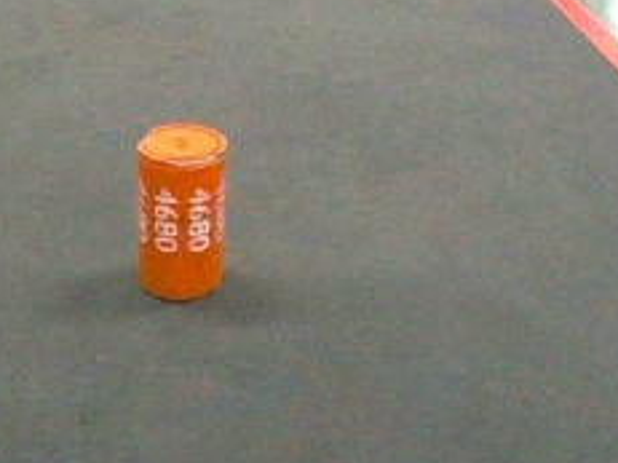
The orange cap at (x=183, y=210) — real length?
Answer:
9.0 cm
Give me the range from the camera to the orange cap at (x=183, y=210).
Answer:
52.8 cm
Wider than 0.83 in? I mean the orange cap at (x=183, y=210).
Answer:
Yes
